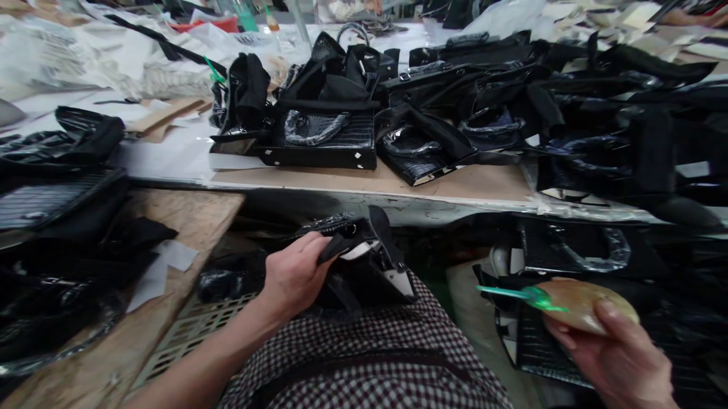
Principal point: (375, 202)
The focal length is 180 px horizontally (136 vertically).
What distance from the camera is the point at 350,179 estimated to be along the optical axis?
39.8 cm

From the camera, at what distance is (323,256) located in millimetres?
185

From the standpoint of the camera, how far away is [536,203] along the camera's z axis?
357 millimetres

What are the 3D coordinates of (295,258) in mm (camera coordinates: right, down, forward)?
(-82, 77, 183)

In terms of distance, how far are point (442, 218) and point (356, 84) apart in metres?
0.433

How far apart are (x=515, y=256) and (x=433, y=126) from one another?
43.1 centimetres

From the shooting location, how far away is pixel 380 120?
377 millimetres

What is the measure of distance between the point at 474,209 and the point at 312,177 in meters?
0.374

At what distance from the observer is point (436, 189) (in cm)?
37.5

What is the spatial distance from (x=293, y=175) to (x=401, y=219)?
1.034 feet

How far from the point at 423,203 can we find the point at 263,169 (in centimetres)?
39.0

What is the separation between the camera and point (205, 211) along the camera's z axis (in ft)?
1.295

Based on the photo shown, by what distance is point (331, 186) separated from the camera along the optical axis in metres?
0.390

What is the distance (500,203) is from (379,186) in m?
0.251

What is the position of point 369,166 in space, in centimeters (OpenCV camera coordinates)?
(-1.1, -9.9, 37.5)

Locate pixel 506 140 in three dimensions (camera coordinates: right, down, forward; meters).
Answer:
(0.307, -0.190, 0.414)

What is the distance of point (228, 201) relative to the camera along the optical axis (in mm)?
410

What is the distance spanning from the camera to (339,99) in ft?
1.222
